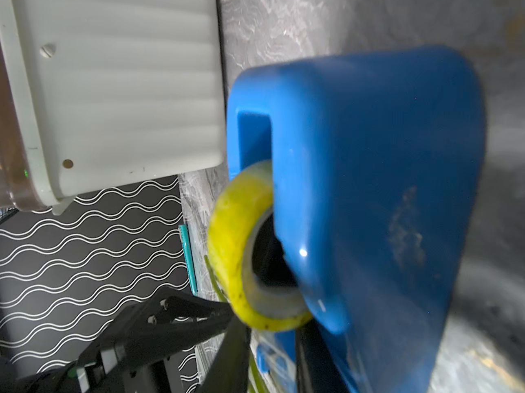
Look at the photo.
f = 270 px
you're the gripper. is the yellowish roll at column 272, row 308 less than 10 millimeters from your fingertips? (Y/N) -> N
